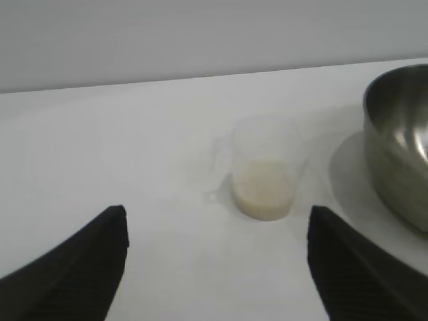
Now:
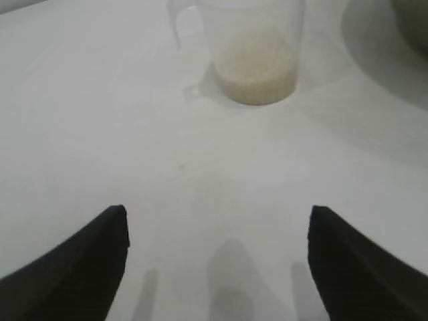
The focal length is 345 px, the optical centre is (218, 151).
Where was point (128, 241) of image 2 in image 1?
on the gripper
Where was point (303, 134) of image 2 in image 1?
[291, 251]
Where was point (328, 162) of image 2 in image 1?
[307, 280]
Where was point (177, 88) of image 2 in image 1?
[198, 191]
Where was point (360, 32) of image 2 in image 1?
[342, 173]
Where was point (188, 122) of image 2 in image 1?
[203, 223]
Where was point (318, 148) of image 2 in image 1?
[301, 266]
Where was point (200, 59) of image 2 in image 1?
[218, 169]
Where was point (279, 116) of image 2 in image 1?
[274, 232]
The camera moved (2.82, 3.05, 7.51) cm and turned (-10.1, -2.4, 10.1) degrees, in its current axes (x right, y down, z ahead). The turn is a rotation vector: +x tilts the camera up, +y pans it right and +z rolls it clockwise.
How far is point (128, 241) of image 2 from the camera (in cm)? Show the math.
Match in image 1: it moves with the camera, so can't triangulate
Estimated depth ≈ 12.5 cm
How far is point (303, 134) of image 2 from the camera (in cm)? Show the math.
Match in image 1: (291, 251)
Lens distortion: small
Corrected for the turn = (291, 251) rotated by (10.1, 2.4, -10.1) degrees = (315, 174)
Parallax in y = 174 - 134 = 40 px
Pixels from centre = 174 - 151 = 23 px
Depth = (focal length * move down - pixels from centre * move ahead) / parallax = (345 * 3.05 - 23 * 7.51) / 40 = (1052.25 - 172.73) / 40 = 879.52 / 40 = 22.0 cm
